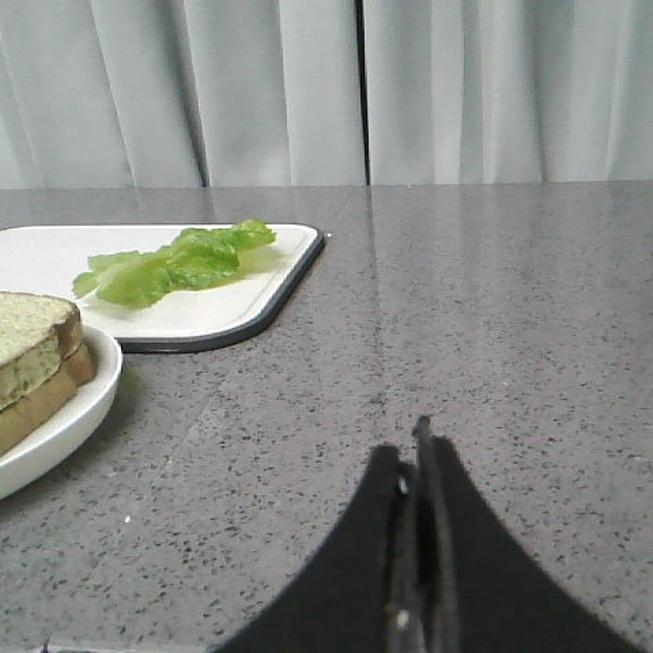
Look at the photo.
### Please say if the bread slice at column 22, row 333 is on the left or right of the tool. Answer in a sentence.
The side of the gripper that the bread slice at column 22, row 333 is on is the left.

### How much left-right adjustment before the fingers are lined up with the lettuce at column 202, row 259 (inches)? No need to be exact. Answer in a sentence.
The side offset from the fingertips to the lettuce at column 202, row 259 works out to 6in to the left.

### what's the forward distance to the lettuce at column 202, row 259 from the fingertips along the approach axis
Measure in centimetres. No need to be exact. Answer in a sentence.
Ignoring sideways offset, the lettuce at column 202, row 259 is ahead of the fingertips along the tool axis by 36cm.

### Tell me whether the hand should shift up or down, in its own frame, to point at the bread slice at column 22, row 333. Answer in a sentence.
In the gripper's frame, the vertical direction toward the bread slice at column 22, row 333 is down.

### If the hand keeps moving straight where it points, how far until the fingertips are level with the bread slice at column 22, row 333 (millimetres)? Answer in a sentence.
The axial distance from the jaws to the bread slice at column 22, row 333 is 200mm.

